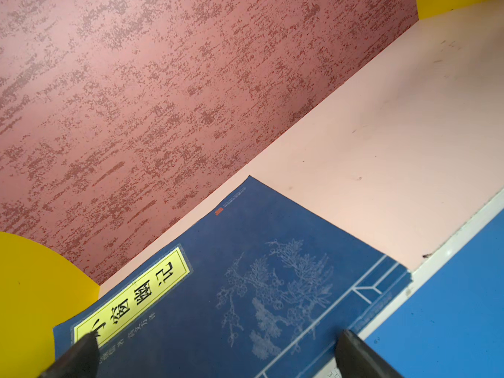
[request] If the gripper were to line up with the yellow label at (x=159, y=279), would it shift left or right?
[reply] left
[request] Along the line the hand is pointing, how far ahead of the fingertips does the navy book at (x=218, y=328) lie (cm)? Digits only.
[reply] 2.0
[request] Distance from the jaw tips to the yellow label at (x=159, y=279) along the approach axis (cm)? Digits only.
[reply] 6.6
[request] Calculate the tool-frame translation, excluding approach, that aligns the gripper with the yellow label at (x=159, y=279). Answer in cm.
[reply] left by 3.7 / down by 2.8
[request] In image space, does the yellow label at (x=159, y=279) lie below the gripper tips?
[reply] no
